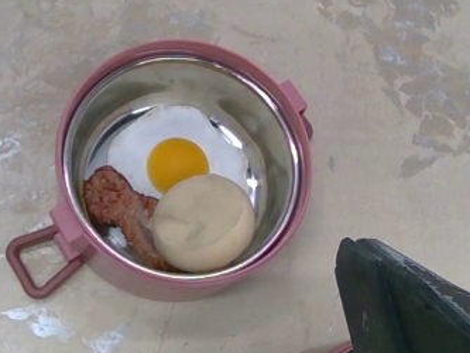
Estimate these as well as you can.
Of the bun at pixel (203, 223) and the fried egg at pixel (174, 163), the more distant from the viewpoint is the fried egg.
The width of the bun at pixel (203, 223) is 6 cm.
